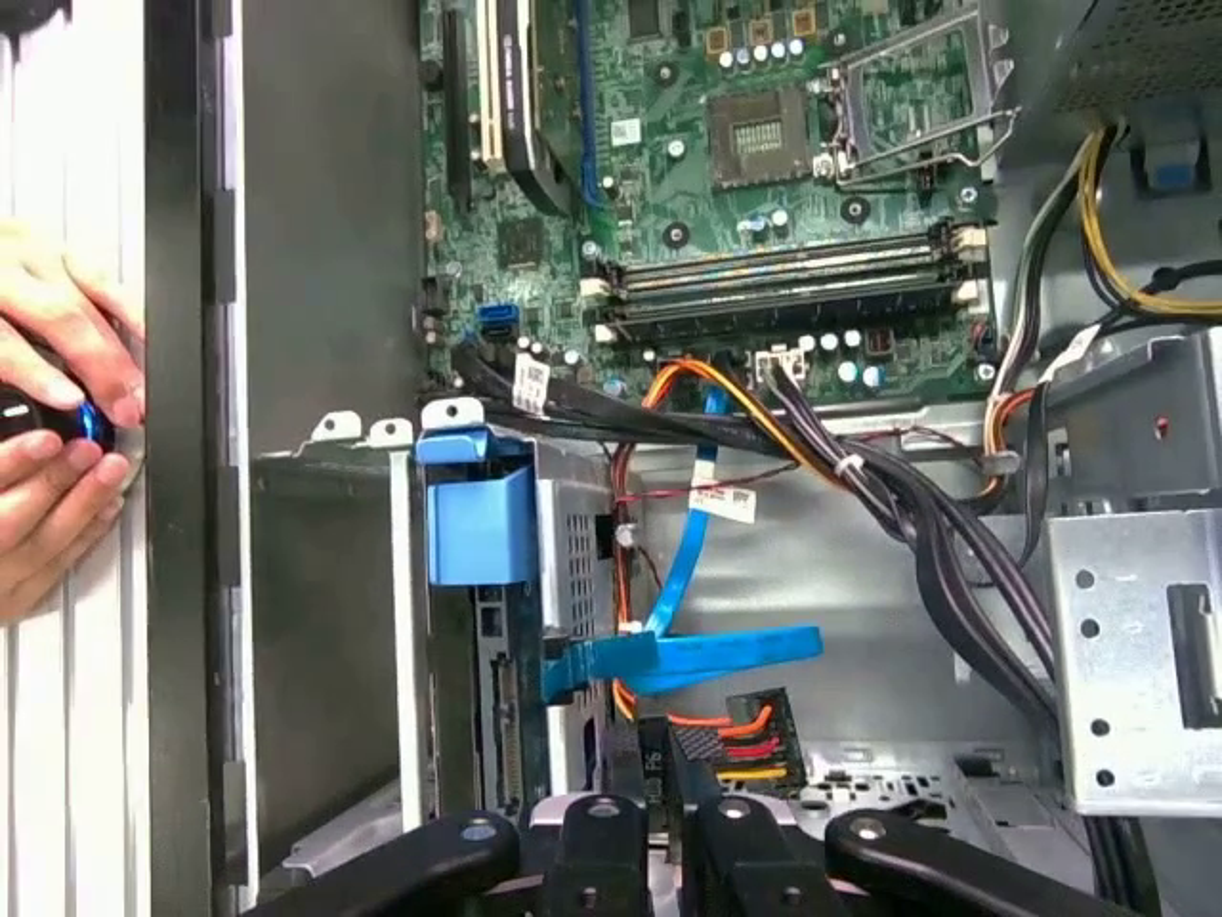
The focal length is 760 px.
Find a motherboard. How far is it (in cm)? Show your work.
Location: (745, 186)
Opposite edges: (426, 202), (991, 202)
Apparent size = 991 - 426 = 565 px
True size ≈ 24.9 cm
Distance from the camera = focal length × true size / apparent size = 760 × 24.9 / 565 = 33.5 cm
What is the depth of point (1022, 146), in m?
0.292
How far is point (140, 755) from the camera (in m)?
0.401
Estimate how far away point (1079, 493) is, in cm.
22.7
